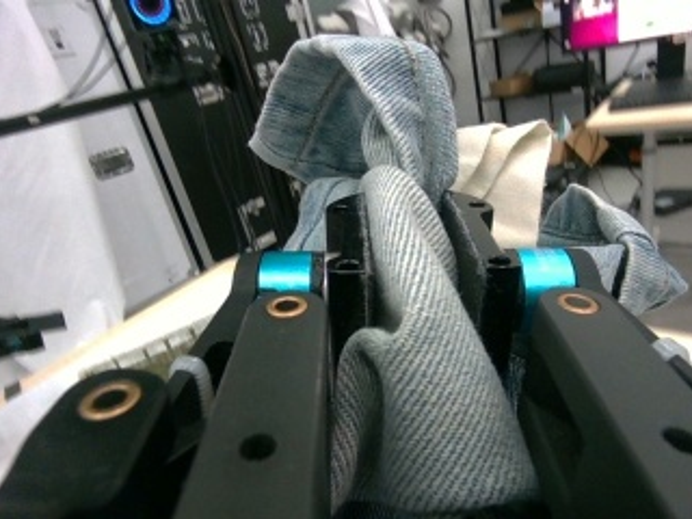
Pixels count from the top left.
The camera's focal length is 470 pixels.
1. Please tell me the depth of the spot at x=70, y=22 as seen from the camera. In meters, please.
1.862
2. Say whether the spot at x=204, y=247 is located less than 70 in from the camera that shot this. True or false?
False.
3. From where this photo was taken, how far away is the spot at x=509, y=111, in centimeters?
325.6
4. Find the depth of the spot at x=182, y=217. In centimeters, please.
228.7
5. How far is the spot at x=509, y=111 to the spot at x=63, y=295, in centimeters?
289.5
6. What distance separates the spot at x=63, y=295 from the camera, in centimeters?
185.4
